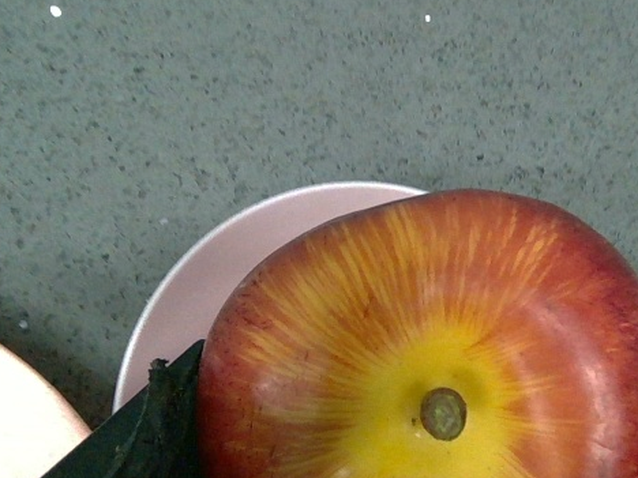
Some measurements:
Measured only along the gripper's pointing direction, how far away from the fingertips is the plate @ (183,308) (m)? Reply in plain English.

The fingertips would draw even with the plate @ (183,308) after a forward move of 0.037m.

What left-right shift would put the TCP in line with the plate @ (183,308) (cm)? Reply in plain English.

I need to move sideways to line up with the plate @ (183,308), and the move is 5.9cm to the left.

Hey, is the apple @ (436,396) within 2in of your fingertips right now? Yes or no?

Yes

